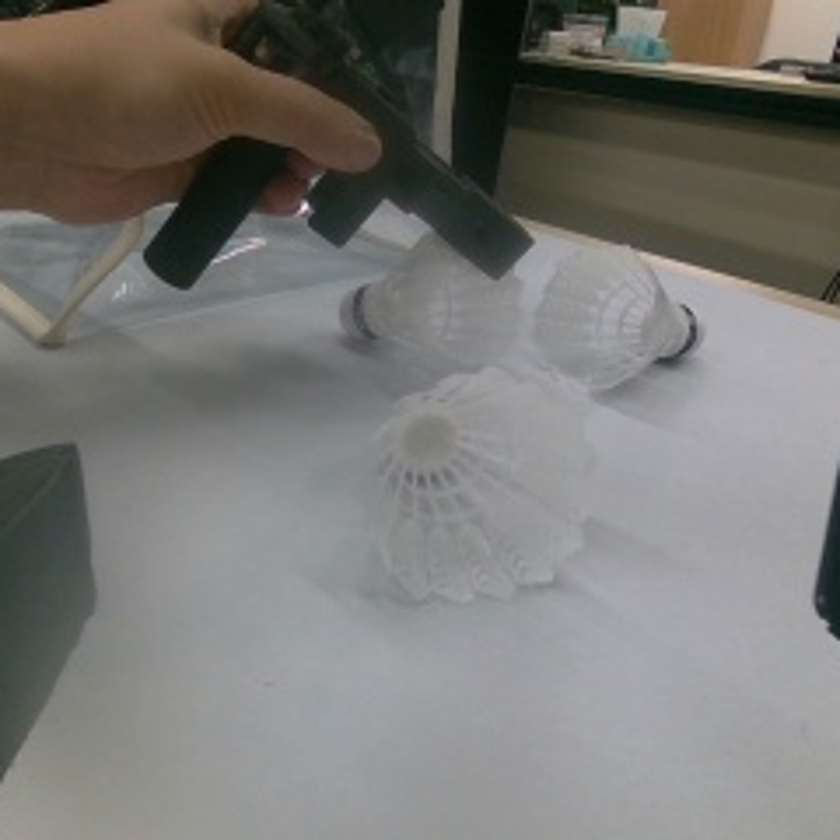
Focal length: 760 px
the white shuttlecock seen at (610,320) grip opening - 5.6 cm
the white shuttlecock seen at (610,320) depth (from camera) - 33.0 cm
